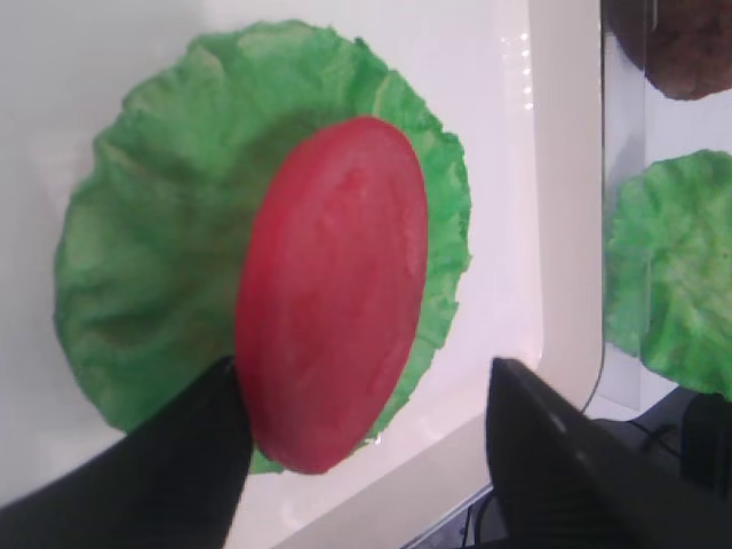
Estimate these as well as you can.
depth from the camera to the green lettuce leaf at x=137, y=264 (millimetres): 127
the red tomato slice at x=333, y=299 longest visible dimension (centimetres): 8
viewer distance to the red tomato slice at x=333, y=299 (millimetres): 115
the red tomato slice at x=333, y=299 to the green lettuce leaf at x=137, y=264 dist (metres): 0.05
